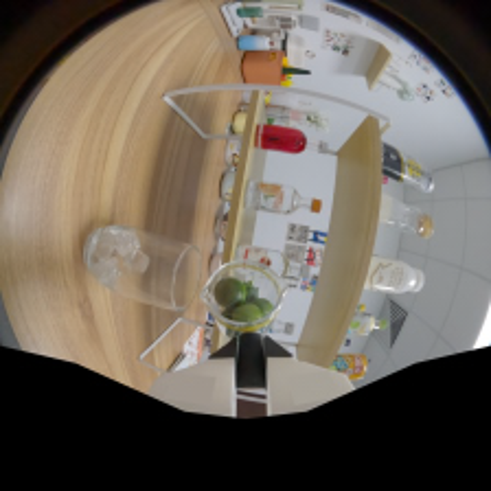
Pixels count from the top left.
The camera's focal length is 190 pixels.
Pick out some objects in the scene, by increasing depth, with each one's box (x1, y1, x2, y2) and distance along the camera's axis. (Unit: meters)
- white bottle: [364, 256, 425, 294]; 0.210 m
- red bottle: [254, 125, 307, 153]; 0.221 m
- clear glass bottle: [246, 180, 322, 215]; 0.226 m
- orange can: [329, 353, 368, 379]; 0.240 m
- clear glass bottle: [239, 103, 329, 132]; 0.582 m

